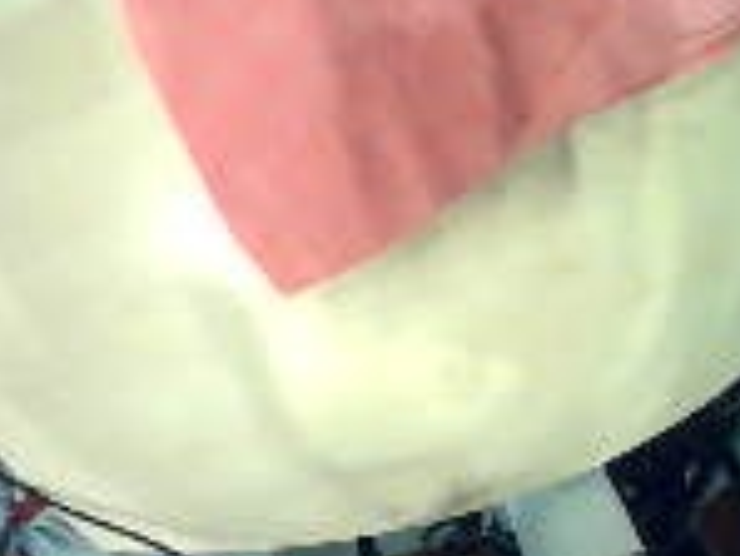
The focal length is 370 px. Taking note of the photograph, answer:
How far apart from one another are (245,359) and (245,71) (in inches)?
4.84

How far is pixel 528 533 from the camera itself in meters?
0.268

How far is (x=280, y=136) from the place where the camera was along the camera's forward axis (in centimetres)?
10.3

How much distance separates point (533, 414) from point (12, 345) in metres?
0.303

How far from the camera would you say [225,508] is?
0.714ft

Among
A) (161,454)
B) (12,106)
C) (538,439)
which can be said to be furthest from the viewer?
(538,439)

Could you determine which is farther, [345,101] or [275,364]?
[275,364]

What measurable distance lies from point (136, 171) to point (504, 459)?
26.1 cm

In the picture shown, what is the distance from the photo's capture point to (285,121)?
101mm

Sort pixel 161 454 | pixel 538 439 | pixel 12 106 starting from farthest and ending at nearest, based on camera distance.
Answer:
pixel 538 439, pixel 161 454, pixel 12 106

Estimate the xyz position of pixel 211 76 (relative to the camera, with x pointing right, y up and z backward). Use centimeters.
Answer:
(-4.2, 6.0, -9.3)

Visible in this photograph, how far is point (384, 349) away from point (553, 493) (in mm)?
222

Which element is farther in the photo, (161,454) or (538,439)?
(538,439)

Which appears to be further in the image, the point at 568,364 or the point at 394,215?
the point at 568,364

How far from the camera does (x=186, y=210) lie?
129 mm

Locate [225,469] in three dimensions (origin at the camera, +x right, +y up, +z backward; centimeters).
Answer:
(-8.1, -11.9, -19.7)

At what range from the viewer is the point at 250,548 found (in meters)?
0.250

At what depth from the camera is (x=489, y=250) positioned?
0.161 metres

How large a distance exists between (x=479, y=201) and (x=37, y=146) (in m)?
0.179

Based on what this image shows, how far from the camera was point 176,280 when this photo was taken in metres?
0.140

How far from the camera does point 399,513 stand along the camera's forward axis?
0.799ft

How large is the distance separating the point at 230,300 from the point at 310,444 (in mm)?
100

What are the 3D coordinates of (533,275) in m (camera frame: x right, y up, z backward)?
(0.075, 0.002, -0.170)
